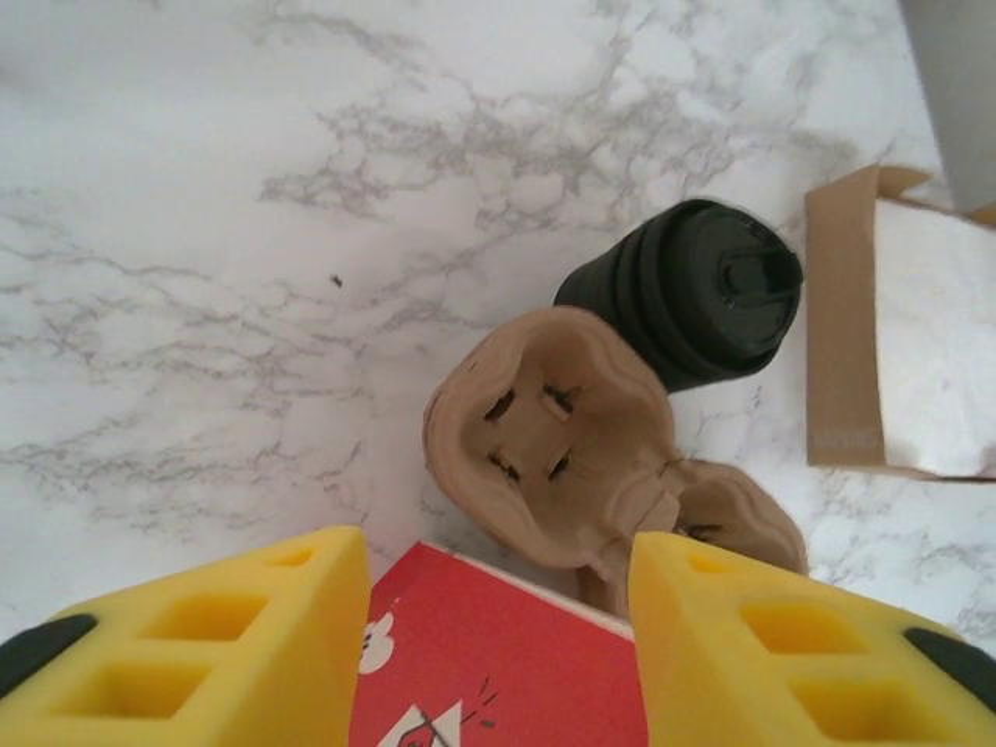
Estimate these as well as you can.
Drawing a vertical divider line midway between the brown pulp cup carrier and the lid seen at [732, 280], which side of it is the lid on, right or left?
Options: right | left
right
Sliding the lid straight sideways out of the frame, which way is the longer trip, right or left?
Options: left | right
left
